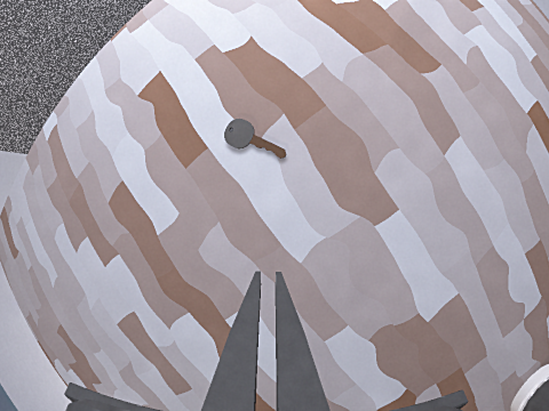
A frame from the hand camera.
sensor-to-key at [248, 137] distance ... 213 mm
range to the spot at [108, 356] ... 253 mm
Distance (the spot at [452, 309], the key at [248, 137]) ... 242 mm
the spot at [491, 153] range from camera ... 182 mm
